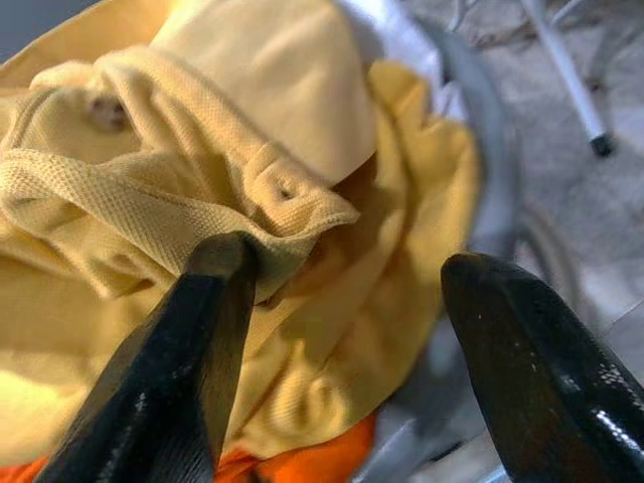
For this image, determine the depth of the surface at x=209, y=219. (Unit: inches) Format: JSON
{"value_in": 4.0}
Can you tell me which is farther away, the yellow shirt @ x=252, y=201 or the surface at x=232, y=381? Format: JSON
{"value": "yellow shirt @ x=252, y=201"}
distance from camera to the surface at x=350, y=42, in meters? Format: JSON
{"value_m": 0.143}
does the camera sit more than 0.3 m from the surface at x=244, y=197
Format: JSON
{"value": false}
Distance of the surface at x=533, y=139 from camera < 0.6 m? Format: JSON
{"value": false}
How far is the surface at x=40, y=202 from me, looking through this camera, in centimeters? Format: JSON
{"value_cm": 10.2}
